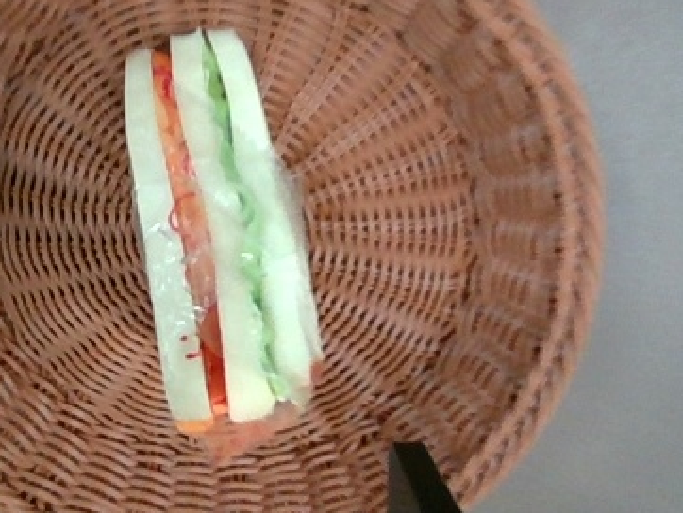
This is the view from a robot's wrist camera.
I'd like the distance from the camera to the spot at pixel (185, 140). Give it in m. Just the number.
0.242
Please estimate how far the spot at pixel (76, 219) lies from the basket at (12, 106). Give it in m. Just the number.
0.055
Tell me which of the spot at pixel (221, 319) and the spot at pixel (642, 176) sits nearer to the lens.
spot at pixel (221, 319)
I'd like the distance from the camera to the basket at (12, 106). Give it in m. Just the number.
0.296
What is the distance between the camera and the spot at pixel (76, 219) in m? Just the number.
0.309
Say the depth of the spot at pixel (61, 338). Give it in m. Just the number.
0.327
Quick one: depth of the spot at pixel (436, 381) in m? Just the number.
0.331
